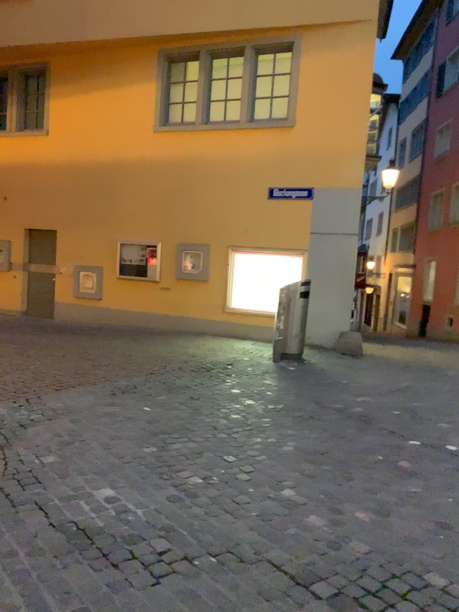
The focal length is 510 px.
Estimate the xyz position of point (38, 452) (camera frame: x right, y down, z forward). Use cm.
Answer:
(-131, 105, 349)

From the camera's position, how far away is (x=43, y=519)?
2.61 meters

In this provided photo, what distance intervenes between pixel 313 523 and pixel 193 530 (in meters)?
0.65

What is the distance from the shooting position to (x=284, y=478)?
331 centimetres

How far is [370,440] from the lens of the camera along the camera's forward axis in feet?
13.7

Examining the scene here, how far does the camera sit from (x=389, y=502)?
304cm

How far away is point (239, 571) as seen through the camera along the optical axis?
7.45 feet

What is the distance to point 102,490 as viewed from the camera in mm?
2977

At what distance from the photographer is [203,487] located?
3.09 metres

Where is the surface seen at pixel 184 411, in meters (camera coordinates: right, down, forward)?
(-0.41, 1.04, 4.70)

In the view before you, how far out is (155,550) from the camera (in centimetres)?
239

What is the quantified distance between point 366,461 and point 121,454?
1.76 m

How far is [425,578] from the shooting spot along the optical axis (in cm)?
230

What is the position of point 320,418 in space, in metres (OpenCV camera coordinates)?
(0.85, 1.11, 4.70)
